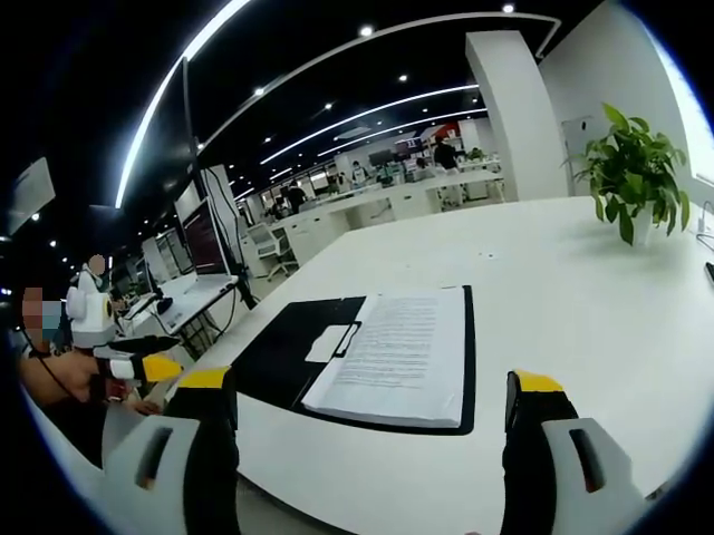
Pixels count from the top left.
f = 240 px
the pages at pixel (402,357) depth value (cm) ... 33
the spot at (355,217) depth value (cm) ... 340
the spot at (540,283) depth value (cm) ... 37
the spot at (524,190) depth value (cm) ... 215
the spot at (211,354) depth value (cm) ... 51
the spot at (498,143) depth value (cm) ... 231
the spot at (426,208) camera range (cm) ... 237
